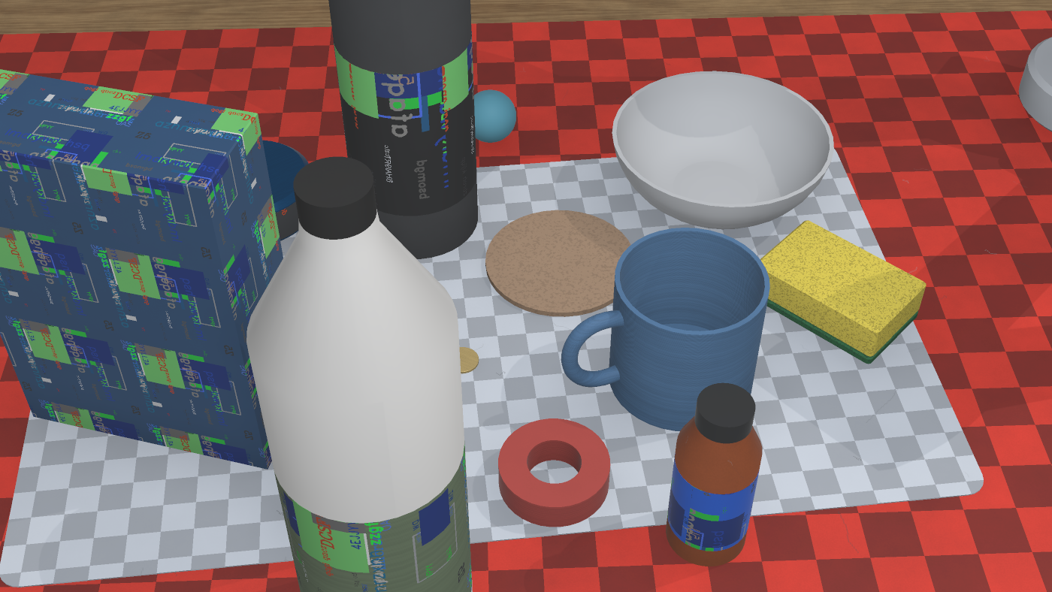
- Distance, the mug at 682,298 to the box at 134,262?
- about 13.7 in
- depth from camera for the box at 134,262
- about 27.2 in
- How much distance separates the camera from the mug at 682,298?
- about 33.7 in
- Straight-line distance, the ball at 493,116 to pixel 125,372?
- about 13.9 in
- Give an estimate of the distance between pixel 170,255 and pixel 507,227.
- about 12.3 in
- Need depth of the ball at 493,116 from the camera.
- about 38.9 in
